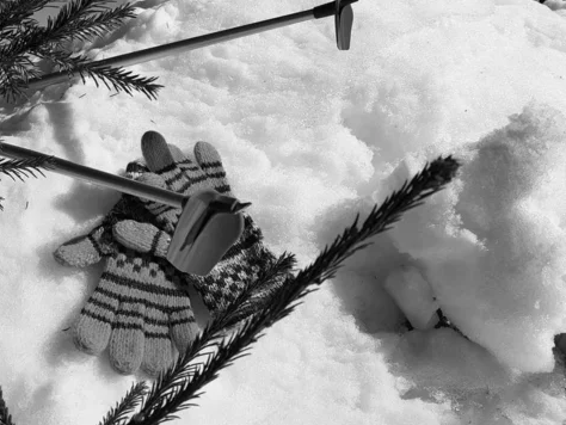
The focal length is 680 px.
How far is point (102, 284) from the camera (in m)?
0.719
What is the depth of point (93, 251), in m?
0.736
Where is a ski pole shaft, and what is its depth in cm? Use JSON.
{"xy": [155, 51], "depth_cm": 81.1}
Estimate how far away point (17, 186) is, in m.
0.792
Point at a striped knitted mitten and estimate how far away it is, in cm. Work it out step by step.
Position in the image: (130, 296)
Opposite edges: (128, 165), (152, 375)
Size in pixels = sqrt((152 - 128)^2 + (375 - 165)^2) = 211 px
True size: about 22.1 cm
Distance = focal length * true size / size in pixels = 680 * 22.1 / 211 = 71.2 cm
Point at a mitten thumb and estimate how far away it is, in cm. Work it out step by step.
Position in the image: (142, 238)
Opposite edges: (114, 227), (168, 246)
Size in pixels = sqrt((168 - 114)^2 + (246 - 227)^2) = 57 px
True size: about 6.3 cm
Distance = focal length * true size / size in pixels = 680 * 6.3 / 57 = 75.2 cm
